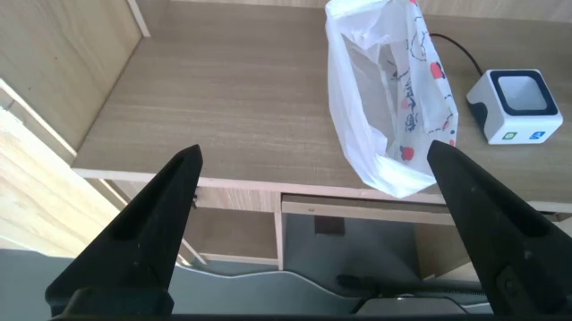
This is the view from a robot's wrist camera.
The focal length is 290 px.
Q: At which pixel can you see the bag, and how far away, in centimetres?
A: (393, 97), 53 centimeters
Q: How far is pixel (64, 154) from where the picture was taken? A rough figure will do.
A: approx. 44 centimeters
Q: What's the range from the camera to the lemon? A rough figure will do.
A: I can't spot any lemon.
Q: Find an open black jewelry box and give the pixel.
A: I can't see the open black jewelry box here.
